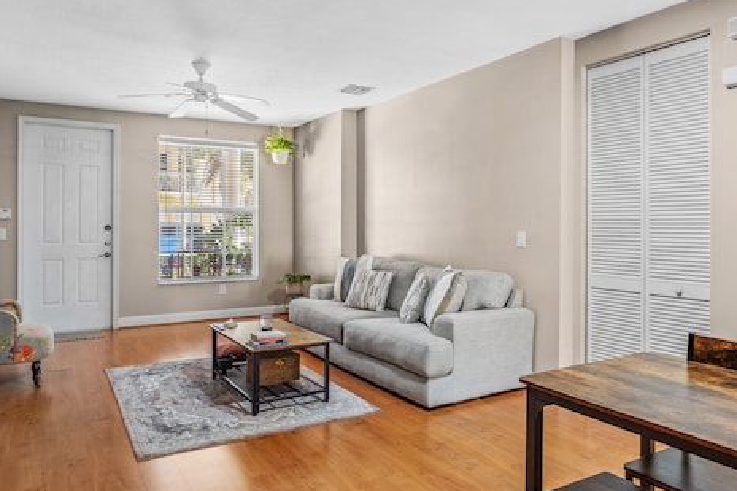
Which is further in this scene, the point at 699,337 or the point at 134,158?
the point at 134,158

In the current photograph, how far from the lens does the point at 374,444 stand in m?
3.17

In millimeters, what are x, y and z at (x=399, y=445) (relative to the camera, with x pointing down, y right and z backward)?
(1124, 177, -3141)

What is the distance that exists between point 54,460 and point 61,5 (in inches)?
104

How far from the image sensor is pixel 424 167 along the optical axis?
5.39m

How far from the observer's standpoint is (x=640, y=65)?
11.9 feet

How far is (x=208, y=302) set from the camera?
23.4 feet

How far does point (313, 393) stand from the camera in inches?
157

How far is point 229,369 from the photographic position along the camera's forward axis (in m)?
4.47

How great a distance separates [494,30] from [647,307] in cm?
213

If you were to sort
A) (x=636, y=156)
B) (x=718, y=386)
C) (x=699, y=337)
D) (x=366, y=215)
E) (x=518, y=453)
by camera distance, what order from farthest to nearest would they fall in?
(x=366, y=215)
(x=636, y=156)
(x=518, y=453)
(x=699, y=337)
(x=718, y=386)

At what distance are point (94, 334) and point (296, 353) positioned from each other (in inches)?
132

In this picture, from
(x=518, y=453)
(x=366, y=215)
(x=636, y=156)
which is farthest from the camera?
(x=366, y=215)

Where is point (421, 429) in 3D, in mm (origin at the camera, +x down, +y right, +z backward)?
(1116, 326, -3384)

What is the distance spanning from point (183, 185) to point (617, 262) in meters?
5.19

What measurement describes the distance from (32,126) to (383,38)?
14.1ft

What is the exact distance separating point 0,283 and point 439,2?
539cm

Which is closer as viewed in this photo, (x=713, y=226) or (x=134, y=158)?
(x=713, y=226)

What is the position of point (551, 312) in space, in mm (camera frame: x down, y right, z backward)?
(486, 1346, -4038)

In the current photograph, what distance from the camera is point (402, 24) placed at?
366 cm

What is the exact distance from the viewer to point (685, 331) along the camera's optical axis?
3403 millimetres

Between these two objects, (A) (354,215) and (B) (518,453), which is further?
(A) (354,215)

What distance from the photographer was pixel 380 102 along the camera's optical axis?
6.01 m
